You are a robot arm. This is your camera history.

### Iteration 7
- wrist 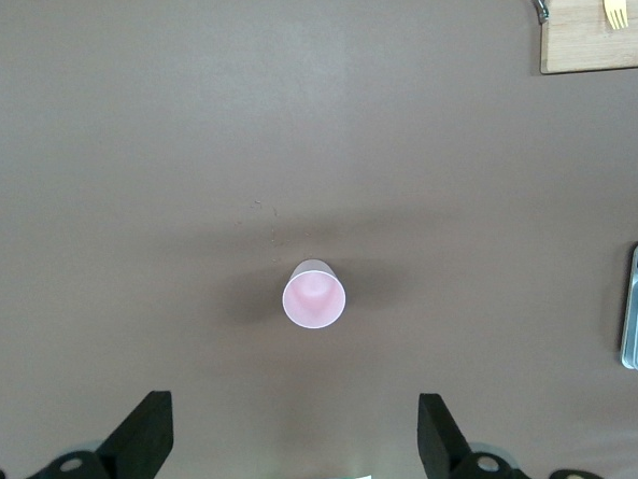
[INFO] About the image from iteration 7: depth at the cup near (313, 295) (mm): 573

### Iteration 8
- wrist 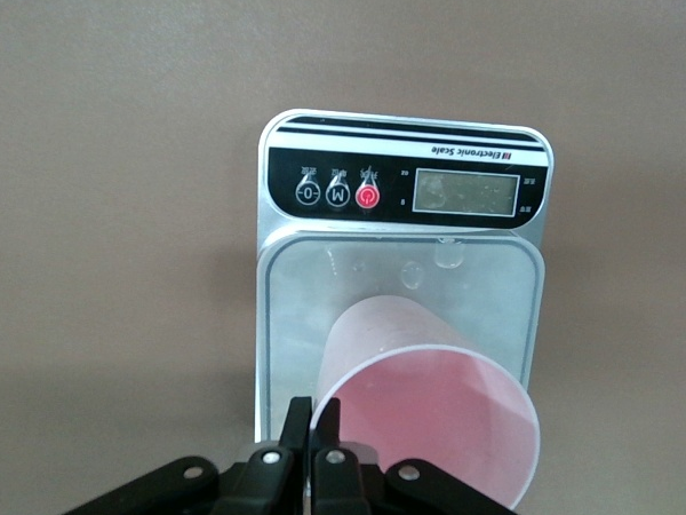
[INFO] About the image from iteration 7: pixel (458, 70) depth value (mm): 519
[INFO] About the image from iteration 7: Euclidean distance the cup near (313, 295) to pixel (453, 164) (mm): 257
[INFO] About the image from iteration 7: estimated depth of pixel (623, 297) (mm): 613
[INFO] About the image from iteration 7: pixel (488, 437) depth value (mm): 666
